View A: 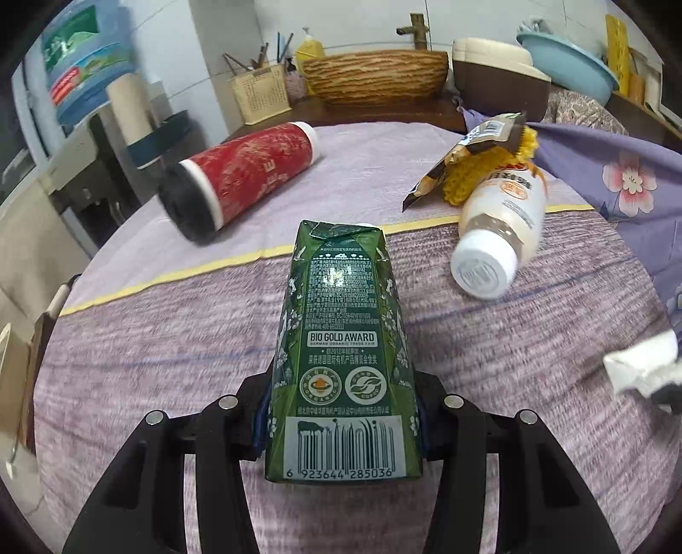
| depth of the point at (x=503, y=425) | 2.6 inches |
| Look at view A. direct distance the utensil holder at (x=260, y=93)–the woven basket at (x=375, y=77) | 12.7 inches |
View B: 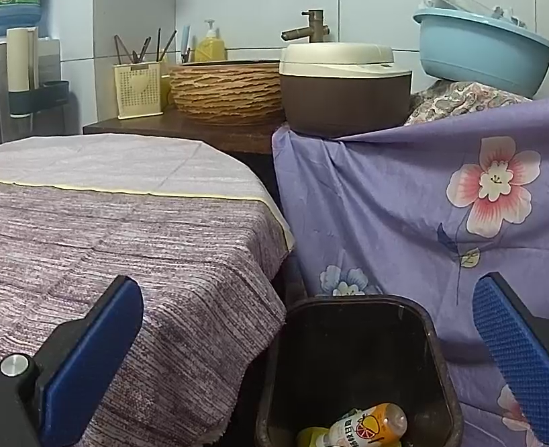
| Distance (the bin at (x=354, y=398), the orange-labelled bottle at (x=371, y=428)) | 5.5 inches |
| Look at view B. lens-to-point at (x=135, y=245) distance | 15.9 inches |
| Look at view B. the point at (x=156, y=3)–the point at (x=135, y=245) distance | 43.1 inches |
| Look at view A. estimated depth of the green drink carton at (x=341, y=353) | 3.2 inches |
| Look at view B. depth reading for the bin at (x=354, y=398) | 25.7 inches |
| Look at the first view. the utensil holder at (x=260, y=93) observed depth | 21.2 inches |
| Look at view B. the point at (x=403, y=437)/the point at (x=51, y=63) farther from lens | The point at (x=51, y=63) |
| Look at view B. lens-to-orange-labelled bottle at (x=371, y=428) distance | 20.1 inches |
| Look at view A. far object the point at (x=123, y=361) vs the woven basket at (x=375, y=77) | The woven basket at (x=375, y=77) |
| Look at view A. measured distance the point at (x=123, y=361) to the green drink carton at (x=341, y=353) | 8.2 inches |
